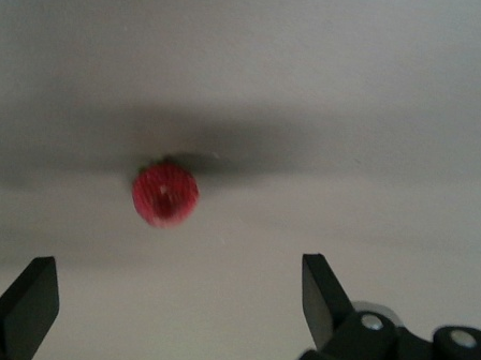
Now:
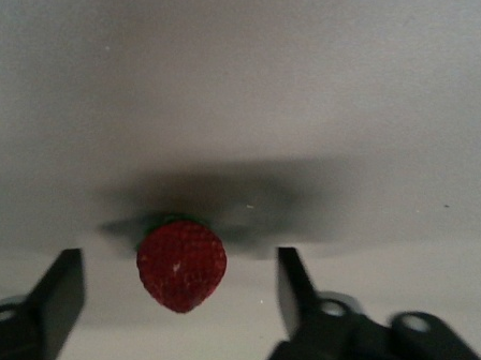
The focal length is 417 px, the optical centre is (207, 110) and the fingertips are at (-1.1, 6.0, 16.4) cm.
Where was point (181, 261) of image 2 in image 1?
[167, 186]
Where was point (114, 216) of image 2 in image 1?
[109, 161]
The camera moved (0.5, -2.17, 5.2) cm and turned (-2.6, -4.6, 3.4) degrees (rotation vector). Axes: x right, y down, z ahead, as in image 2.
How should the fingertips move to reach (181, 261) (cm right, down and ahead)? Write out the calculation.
In image 1: (167, 186)
Lens distortion: small
Corrected for the turn = (167, 186) rotated by (2.6, 4.6, -3.4) degrees = (205, 168)
Shift in y = 168 - 261 = -93 px
Pixels from centre = 168 - 110 = 58 px
Depth = (focal length * move down - pixels from centre * move ahead) / shift = (417 * (-2.17) - 58 * 5.2) / (-93) = (-904.89 - 301.6) / (-93) = -1206.49 / (-93) = 13.0 cm
Right of the camera = (x - centre x) * depth / focal length = (181 - 207) * 13.0 / 417 = -0.8 cm
Down from the camera = (y - centre y) * depth / focal length = (261 - 110) * 13.0 / 417 = 4.7 cm
From the fingertips = (right, down, depth) - fingertips = (-0.8, 4.7, 13.0) - (-1.1, 6.0, 16.4) = (0.3, -1.3, -3.4) cm
Between the fingers? maybe
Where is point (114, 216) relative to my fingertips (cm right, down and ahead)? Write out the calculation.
In image 1: (109, 161)
Lens distortion: small
Corrected for the turn = (109, 161) rotated by (2.6, 4.6, -3.4) degrees = (147, 146)
Shift in y = 146 - 216 = -70 px
Pixels from centre = 146 - 110 = 36 px
Depth = (focal length * move down - pixels from centre * move ahead) / shift = (417 * (-2.17) - 36 * 5.2) / (-70) = (-904.89 - 187.2) / (-70) = -1092.09 / (-70) = 15.6 cm
Right of the camera = (x - centre x) * depth / focal length = (114 - 207) * 15.6 / 417 = -3.5 cm
Down from the camera = (y - centre y) * depth / focal length = (216 - 110) * 15.6 / 417 = 4.0 cm
From the fingertips = (right, down, depth) - fingertips = (-3.5, 4.0, 15.6) - (-1.1, 6.0, 16.4) = (-2.4, -2.0, -0.8) cm
Between the fingers? no
